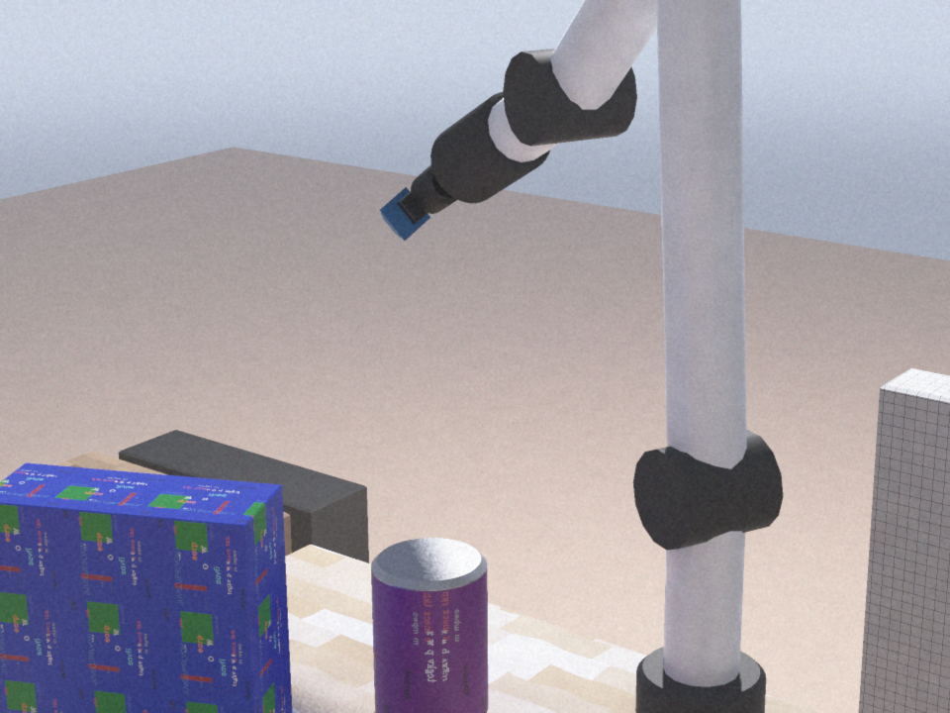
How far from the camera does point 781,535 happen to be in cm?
346.5

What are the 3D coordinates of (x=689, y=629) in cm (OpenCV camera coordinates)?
(13.4, 17.1, 111.0)

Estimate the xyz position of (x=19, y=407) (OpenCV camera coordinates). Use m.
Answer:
(-1.083, 0.121, 4.213)

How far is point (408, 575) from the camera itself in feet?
3.617

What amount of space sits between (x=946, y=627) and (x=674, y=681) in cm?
113.2

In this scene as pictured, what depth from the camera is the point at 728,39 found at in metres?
1.019

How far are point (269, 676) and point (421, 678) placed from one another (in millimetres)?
139

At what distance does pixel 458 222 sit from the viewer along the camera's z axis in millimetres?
5944

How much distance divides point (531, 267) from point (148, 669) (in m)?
4.429

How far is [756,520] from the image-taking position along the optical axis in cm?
109.1

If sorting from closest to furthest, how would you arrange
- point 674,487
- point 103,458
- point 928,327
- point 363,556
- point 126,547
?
1. point 126,547
2. point 674,487
3. point 103,458
4. point 363,556
5. point 928,327

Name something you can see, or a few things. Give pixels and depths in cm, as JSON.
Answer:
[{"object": "can", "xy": [429, 628], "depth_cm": 110.0}]

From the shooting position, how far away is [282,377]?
440.7 centimetres

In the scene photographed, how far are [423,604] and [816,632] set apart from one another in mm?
2096

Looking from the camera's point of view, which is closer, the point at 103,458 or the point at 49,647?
the point at 49,647

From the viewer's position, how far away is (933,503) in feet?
6.978

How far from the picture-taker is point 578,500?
3640 mm
